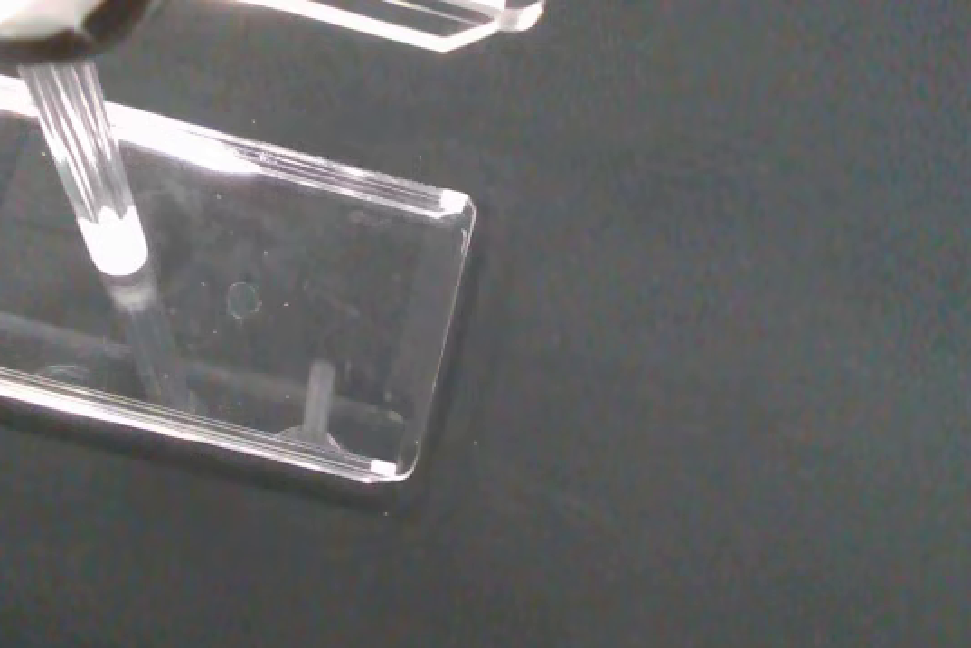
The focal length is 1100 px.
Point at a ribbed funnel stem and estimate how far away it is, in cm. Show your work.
Position in the image: (80, 151)
Edge pixels: (60, 176), (119, 154)
Size in pixels = √((119 − 60)² + (176 − 154)²) = 63 px
Actual size ≈ 1.6 cm
Distance = focal length × actual size ÷ size in pixels = 1100 × 1.6 ÷ 63 = 27.9 cm
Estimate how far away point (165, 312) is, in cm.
33.1
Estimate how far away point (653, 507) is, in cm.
32.7
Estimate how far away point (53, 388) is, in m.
0.32
